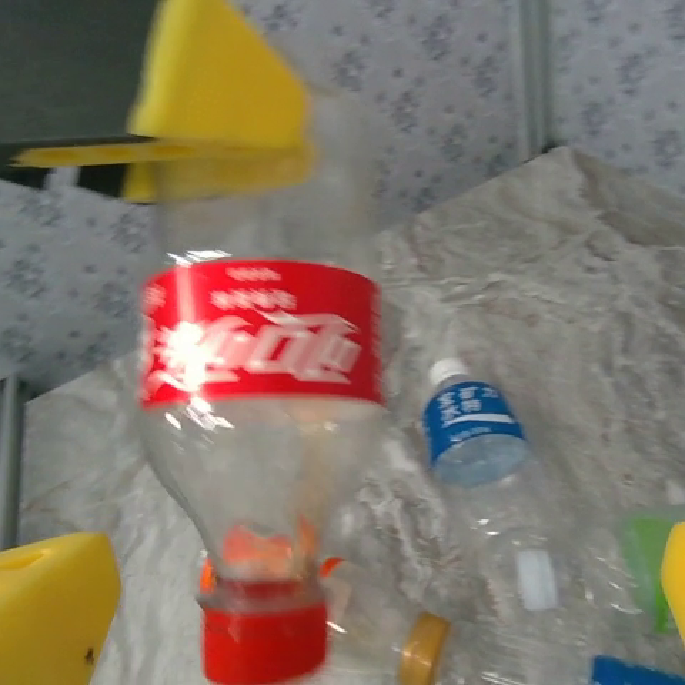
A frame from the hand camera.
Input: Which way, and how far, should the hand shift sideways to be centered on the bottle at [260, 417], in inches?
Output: Left 1.1 in
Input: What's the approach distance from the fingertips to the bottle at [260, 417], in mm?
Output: 30 mm
